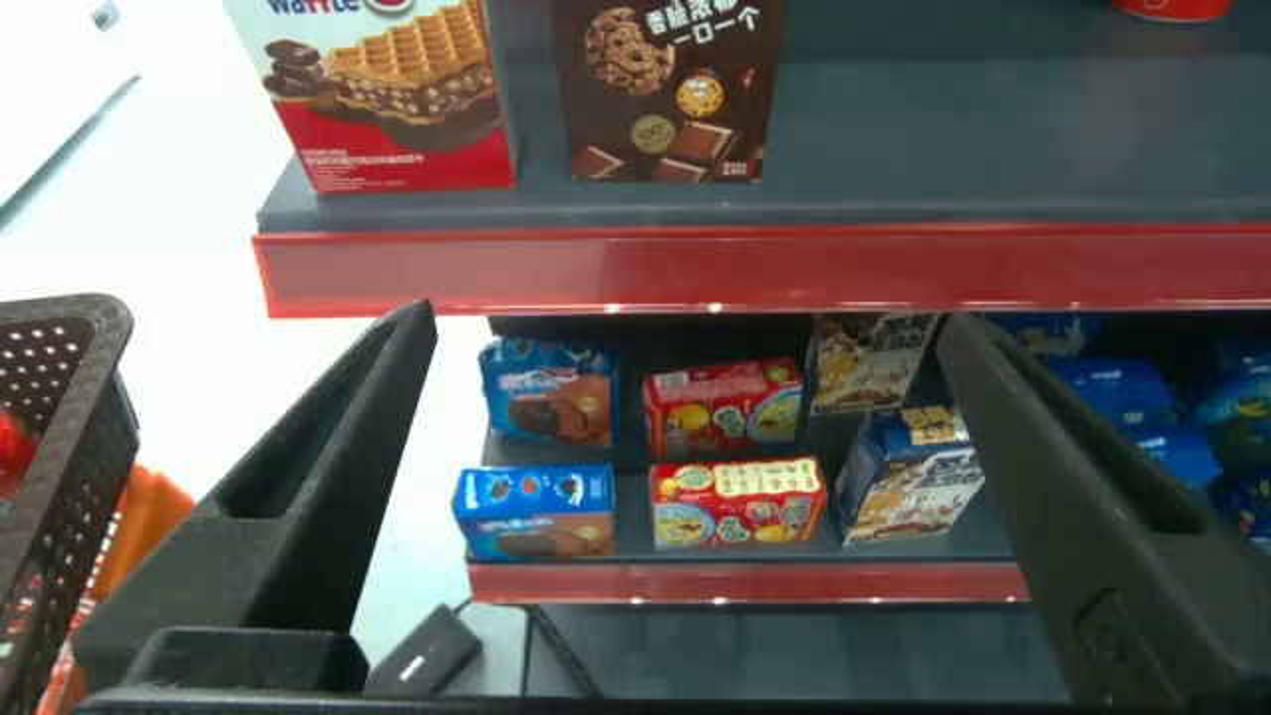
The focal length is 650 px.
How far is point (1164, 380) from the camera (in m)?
0.610
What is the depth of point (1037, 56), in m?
0.373
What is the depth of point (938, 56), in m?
0.368
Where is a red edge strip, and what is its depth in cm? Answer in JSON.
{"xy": [753, 269], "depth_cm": 28.5}
